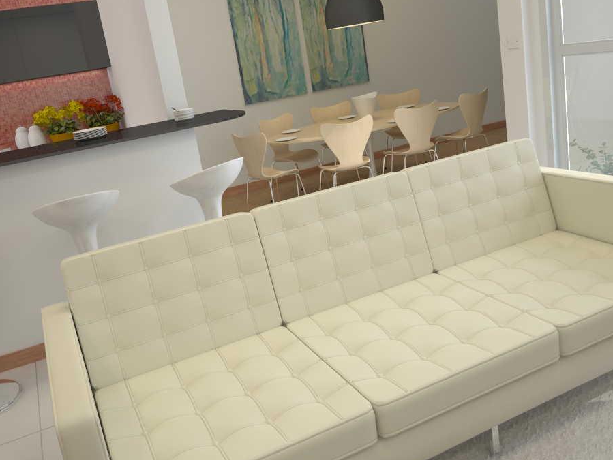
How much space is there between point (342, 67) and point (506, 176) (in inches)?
192

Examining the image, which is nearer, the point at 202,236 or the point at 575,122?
the point at 202,236

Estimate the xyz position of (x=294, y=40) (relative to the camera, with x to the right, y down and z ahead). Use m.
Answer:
(-0.15, -2.29, 7.19)

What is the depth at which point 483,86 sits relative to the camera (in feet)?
28.2

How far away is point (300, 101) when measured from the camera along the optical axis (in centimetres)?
741

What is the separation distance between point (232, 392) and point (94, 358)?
557mm

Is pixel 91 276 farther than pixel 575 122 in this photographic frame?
No

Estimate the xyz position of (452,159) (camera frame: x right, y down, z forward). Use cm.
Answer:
(71, -34, 294)

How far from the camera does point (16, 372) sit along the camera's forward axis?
3530 mm

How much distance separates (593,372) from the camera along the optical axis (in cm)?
235

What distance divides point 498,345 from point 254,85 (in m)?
5.52

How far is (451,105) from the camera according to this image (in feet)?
21.3

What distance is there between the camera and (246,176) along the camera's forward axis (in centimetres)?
730

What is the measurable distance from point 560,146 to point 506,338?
3208 millimetres

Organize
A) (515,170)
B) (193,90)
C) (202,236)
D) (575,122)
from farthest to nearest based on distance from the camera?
(193,90), (575,122), (515,170), (202,236)

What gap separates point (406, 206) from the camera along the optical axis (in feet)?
9.24

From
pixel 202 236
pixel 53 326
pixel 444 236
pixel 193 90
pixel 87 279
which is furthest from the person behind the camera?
pixel 193 90

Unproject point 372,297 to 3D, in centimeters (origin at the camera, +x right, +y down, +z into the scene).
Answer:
(29, 30, 268)

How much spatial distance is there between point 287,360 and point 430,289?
2.58 ft

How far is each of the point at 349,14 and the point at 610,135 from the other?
263 cm

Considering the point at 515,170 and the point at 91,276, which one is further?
the point at 515,170

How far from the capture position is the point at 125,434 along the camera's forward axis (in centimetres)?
198

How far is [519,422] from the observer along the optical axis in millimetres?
2426
